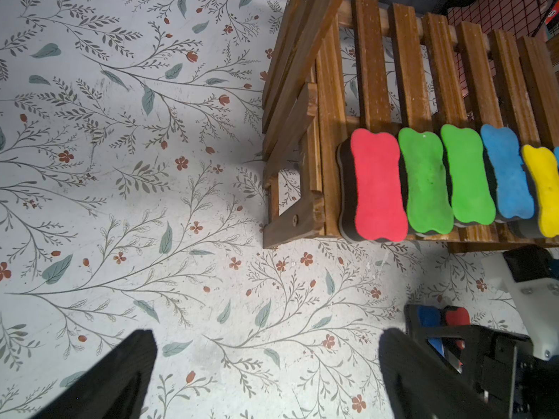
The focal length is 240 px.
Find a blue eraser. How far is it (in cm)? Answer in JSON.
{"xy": [513, 196], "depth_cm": 17.6}
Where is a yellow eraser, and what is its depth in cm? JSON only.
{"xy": [546, 163], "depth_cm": 18.6}
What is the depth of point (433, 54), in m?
0.223
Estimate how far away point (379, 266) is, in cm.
32.7
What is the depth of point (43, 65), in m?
0.292
